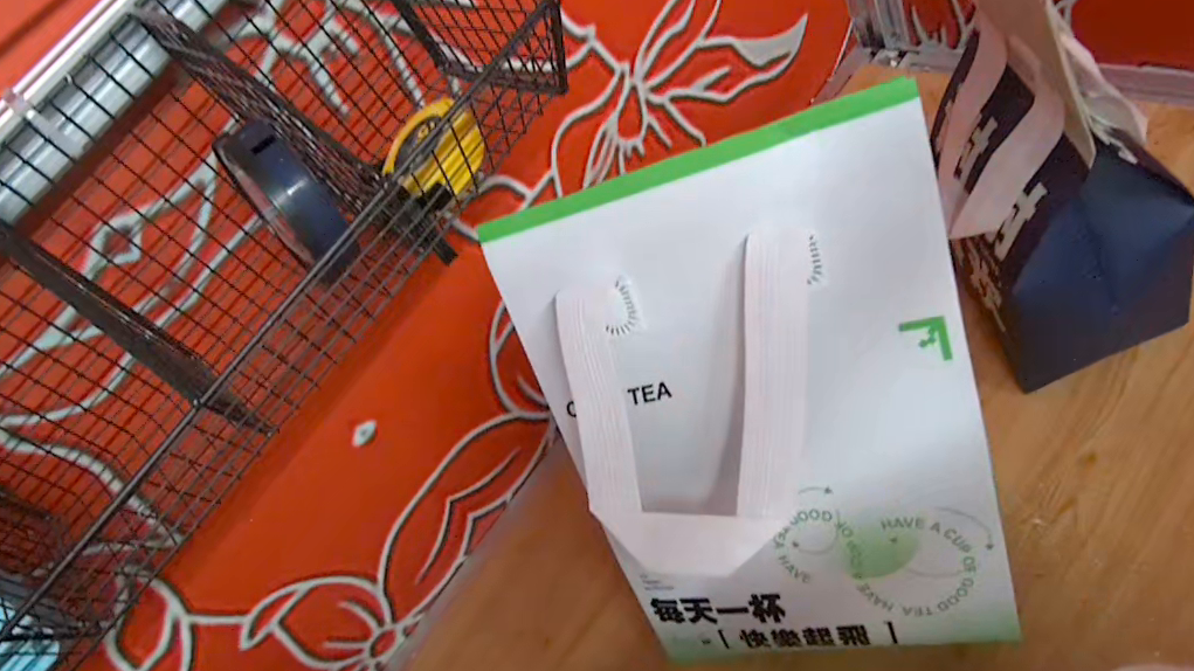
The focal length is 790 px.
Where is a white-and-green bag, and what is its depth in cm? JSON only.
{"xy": [729, 295], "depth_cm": 33.9}
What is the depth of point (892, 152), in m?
0.294
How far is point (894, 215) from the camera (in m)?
0.306
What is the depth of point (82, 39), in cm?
35.6
